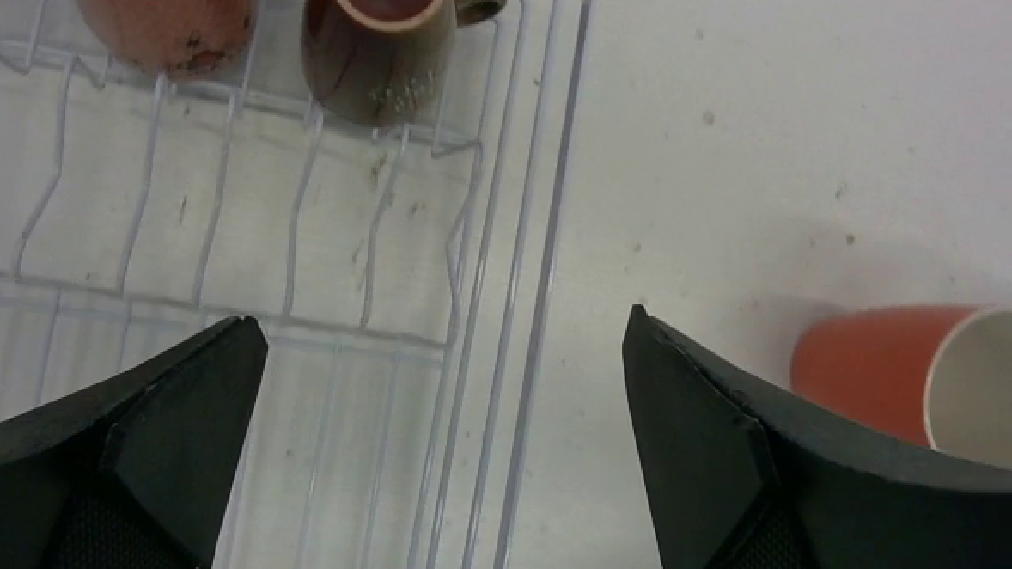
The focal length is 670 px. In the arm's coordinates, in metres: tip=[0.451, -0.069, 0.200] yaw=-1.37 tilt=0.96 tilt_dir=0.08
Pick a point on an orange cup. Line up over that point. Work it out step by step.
Orange cup: at (921, 373)
Where the gripper would land: (388, 349)
Error right in the picture: about 0.209 m
Error up in the picture: about -0.009 m
Picture right, in the arm's axes = (cos(yaw), sin(yaw)) = (cos(-1.37), sin(-1.37)) = (0.199, -0.980)
Picture up, in the arm's axes = (-sin(yaw), cos(yaw)) = (0.980, 0.199)
Move = error right * picture right + error up * picture up = 0.209 * (0.199, -0.980) + (-0.009) * (0.980, 0.199) = (0.033, -0.207) m
Target = tip + move = (0.451, -0.069) + (0.033, -0.207) = (0.484, -0.276) m
Length of the move = sqrt(0.033^2 + (-0.207)^2) = 0.210 m
Lined up already (within 0.02 m)? 0.210 >= 0.02, so no
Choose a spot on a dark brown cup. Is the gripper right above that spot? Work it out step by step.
Dark brown cup: at (384, 12)
Where the gripper would land: (388, 349)
Error right in the picture: about -0.009 m
Error up in the picture: about 0.117 m
Picture right, in the arm's axes = (cos(yaw), sin(yaw)) = (cos(-1.37), sin(-1.37)) = (0.199, -0.980)
Picture up, in the arm's axes = (-sin(yaw), cos(yaw)) = (0.980, 0.199)
Move = error right * picture right + error up * picture up = -0.009 * (0.199, -0.980) + 0.117 * (0.980, 0.199) = (0.113, 0.032) m
Target = tip + move = (0.451, -0.069) + (0.113, 0.032) = (0.564, -0.037) m
Length of the move = sqrt(0.113^2 + 0.032^2) = 0.117 m
Lined up (within 0.02 m)? 0.117 >= 0.02, so no
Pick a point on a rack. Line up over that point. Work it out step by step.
Rack: at (105, 210)
Where the gripper would land: (388, 349)
Error right in the picture: about -0.132 m
Error up in the picture: about 0.065 m
Picture right, in the arm's axes = (cos(yaw), sin(yaw)) = (cos(-1.37), sin(-1.37)) = (0.199, -0.980)
Picture up, in the arm's axes = (-sin(yaw), cos(yaw)) = (0.980, 0.199)
Move = error right * picture right + error up * picture up = -0.132 * (0.199, -0.980) + 0.065 * (0.980, 0.199) = (0.037, 0.142) m
Target = tip + move = (0.451, -0.069) + (0.037, 0.142) = (0.488, 0.073) m
Length of the move = sqrt(0.037^2 + 0.142^2) = 0.147 m
Lined up already (within 0.02 m)? 0.147 >= 0.02, so no
